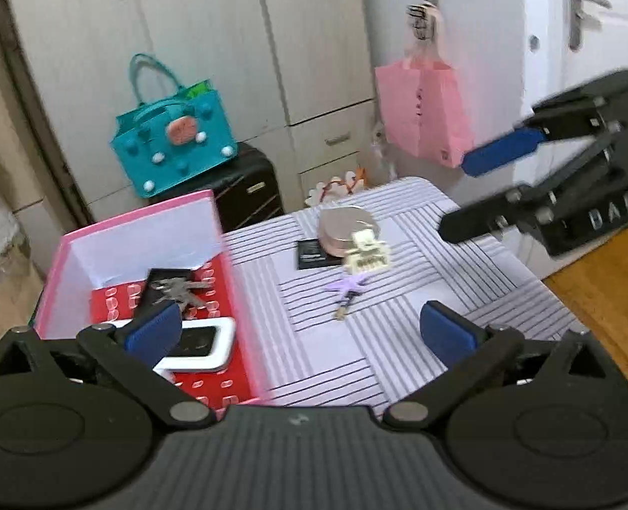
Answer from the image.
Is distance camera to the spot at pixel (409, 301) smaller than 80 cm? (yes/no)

Yes

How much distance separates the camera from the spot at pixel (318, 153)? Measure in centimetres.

Around 128.5 cm

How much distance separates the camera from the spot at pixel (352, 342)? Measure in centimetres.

Around 37.9 cm

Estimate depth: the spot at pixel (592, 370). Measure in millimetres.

Around 66 mm

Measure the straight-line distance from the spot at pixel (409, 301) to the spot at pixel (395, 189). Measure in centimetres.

Around 22.8 cm

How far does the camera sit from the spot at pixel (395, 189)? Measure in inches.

Around 22.6 in

